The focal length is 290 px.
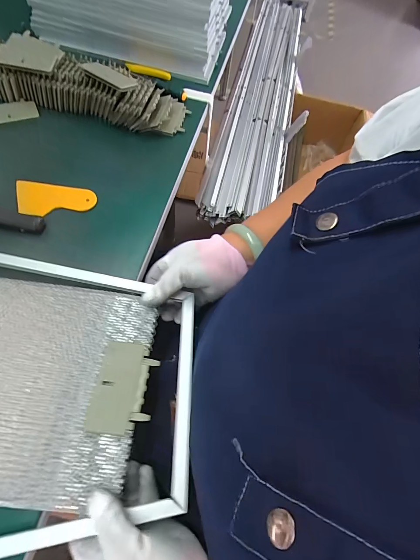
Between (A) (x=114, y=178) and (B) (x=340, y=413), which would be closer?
(B) (x=340, y=413)

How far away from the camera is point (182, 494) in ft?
0.83

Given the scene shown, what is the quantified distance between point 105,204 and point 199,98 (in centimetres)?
29.8

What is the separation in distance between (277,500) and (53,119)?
0.56m

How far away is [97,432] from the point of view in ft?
0.88

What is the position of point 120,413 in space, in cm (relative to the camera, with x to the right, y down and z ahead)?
(-8.5, 12.6, 27.6)

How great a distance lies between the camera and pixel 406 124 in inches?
8.86

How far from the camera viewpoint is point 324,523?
127mm

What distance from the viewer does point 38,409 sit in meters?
0.28

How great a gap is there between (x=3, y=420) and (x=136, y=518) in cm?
15.0

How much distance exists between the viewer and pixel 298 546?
12.8 cm

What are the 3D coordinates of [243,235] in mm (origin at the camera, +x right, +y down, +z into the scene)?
(38, -51, 334)

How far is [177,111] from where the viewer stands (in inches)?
20.10

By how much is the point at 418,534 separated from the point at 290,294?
4.77 inches

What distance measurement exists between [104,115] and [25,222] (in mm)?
233

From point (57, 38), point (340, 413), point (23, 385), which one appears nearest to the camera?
point (340, 413)

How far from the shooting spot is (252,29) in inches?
39.06

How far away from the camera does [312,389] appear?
6.02 inches

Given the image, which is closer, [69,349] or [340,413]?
[340,413]

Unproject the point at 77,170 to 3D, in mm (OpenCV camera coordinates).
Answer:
(-198, -163, 437)

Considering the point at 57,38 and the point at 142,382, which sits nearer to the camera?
the point at 142,382

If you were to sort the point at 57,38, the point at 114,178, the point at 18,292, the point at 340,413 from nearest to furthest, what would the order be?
1. the point at 340,413
2. the point at 18,292
3. the point at 114,178
4. the point at 57,38

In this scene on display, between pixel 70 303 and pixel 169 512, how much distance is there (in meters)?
0.23
